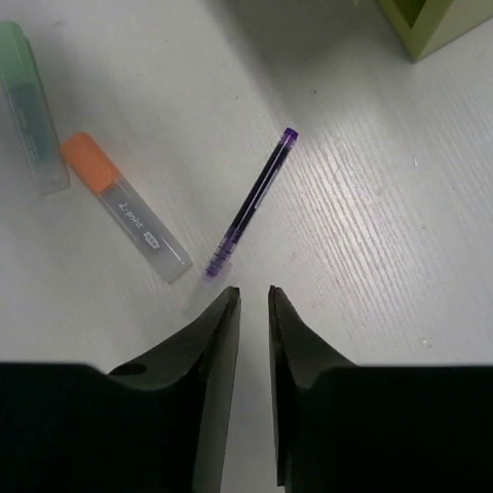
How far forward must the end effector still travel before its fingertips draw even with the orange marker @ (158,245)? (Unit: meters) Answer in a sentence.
The gripper's remaining advance to be level with the orange marker @ (158,245) is 0.087 m.
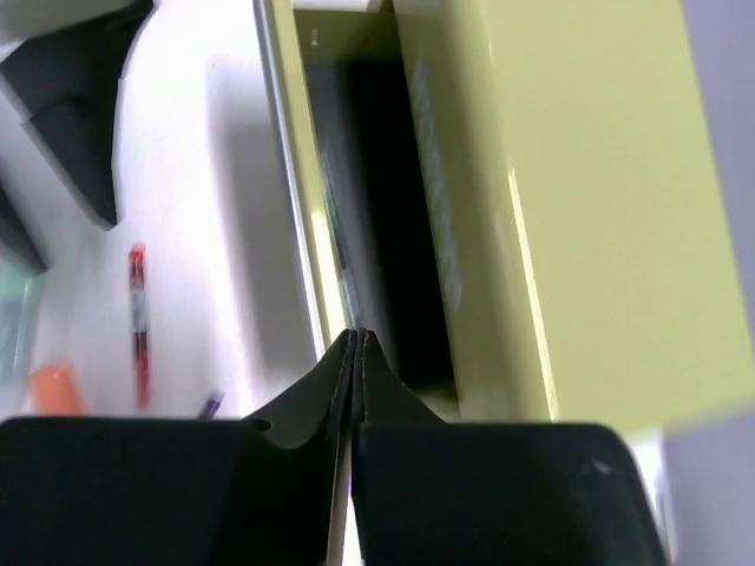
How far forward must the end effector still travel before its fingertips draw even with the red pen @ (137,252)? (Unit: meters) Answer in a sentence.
The gripper's remaining advance to be level with the red pen @ (137,252) is 0.150 m.
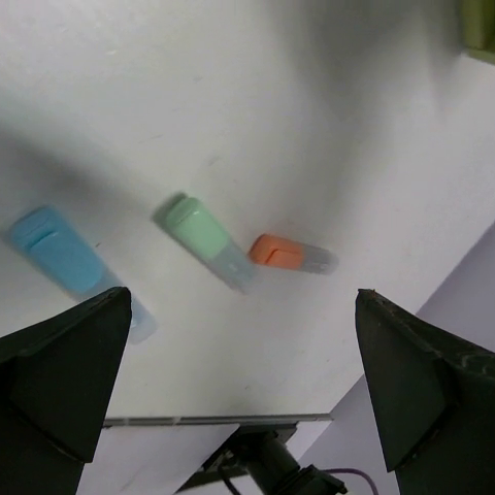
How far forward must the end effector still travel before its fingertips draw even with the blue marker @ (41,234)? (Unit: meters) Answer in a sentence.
The gripper's remaining advance to be level with the blue marker @ (41,234) is 0.036 m.
